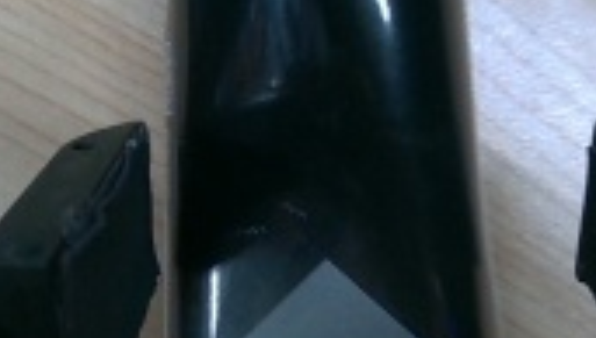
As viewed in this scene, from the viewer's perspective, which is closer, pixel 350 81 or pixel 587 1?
pixel 350 81

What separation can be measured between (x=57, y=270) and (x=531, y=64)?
0.293 ft

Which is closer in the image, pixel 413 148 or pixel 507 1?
pixel 413 148

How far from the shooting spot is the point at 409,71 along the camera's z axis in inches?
3.61

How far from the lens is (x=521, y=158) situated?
0.13 metres

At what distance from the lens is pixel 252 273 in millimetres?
88

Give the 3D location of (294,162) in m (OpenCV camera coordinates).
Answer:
(0.000, -0.001, 0.093)

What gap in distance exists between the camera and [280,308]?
0.09m

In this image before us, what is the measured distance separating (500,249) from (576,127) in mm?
24

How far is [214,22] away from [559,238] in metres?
0.07

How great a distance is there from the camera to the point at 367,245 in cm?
9.2

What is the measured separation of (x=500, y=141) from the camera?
0.418 ft

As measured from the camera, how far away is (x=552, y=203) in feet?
0.42

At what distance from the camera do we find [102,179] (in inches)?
3.20

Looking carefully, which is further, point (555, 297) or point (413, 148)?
point (555, 297)

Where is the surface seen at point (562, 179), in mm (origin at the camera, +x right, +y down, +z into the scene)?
(45, 2, 127)

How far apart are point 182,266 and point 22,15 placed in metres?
0.07

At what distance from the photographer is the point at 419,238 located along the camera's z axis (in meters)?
0.09

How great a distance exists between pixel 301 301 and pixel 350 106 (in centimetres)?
2.4

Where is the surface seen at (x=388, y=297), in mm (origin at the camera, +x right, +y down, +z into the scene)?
(11, 16, 93)
